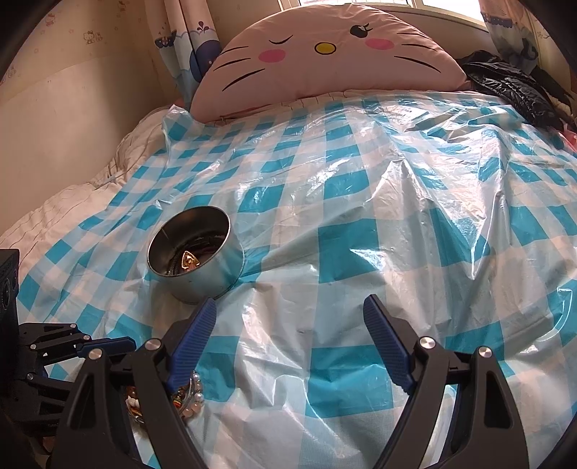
- depth to point (123, 220): 363mm
- which farther point (438, 148) vs point (296, 120): Point (296, 120)
- point (275, 331) observed depth: 164mm
- point (167, 116) z-depth: 572mm
